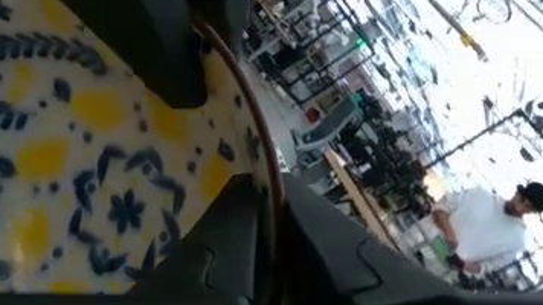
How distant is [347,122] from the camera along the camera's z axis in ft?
13.702

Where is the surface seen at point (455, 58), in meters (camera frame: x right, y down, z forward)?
(1.499, -0.785, 4.237)

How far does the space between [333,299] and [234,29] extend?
6.4 cm

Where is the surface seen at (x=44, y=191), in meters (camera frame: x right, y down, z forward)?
(-0.069, 0.012, 0.144)

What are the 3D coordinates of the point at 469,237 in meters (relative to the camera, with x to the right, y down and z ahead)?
(1.134, 0.483, 3.094)

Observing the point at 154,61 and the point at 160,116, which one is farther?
the point at 160,116

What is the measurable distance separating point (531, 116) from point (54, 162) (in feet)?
13.646

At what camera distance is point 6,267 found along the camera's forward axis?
14.1 cm

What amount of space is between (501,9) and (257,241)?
4393 mm

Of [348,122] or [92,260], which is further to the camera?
[348,122]

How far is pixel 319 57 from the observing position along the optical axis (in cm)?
460.2

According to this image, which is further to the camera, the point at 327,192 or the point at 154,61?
the point at 327,192

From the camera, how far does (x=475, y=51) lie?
4.134 m

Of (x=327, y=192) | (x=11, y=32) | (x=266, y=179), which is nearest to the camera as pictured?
(x=266, y=179)

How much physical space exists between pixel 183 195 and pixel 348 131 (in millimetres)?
4052

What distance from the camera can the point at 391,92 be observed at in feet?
14.534

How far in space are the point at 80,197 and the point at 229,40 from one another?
7.2 centimetres

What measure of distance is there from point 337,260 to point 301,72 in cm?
465.5

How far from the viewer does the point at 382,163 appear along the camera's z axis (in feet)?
10.276

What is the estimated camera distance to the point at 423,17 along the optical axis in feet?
14.122

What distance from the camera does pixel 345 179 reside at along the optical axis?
2.706 meters

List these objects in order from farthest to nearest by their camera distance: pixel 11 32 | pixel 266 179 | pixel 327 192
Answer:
pixel 327 192
pixel 11 32
pixel 266 179

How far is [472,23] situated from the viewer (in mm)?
4086
